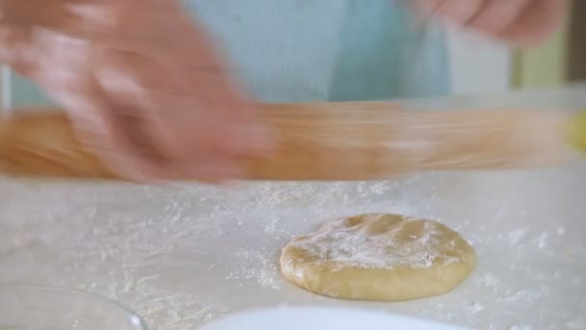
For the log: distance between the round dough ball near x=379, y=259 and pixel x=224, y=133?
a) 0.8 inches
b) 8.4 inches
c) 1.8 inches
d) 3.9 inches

b) 8.4 inches

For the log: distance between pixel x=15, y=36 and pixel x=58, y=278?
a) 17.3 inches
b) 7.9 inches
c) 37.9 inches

b) 7.9 inches

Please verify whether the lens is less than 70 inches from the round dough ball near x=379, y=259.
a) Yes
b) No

a) Yes

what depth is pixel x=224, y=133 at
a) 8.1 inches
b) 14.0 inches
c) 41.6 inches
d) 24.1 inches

d) 24.1 inches

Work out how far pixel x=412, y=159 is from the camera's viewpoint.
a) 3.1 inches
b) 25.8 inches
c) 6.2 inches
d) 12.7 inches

b) 25.8 inches

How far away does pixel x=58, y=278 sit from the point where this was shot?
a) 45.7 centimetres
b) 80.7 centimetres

b) 80.7 centimetres

